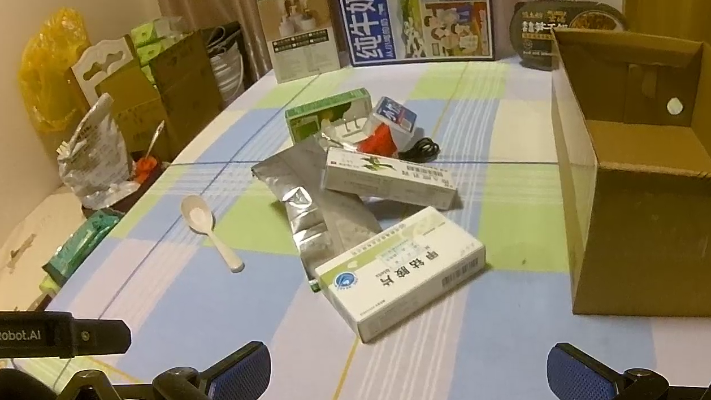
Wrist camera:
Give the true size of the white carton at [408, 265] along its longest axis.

12.3 cm

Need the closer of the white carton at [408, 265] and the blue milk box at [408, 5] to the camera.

the white carton

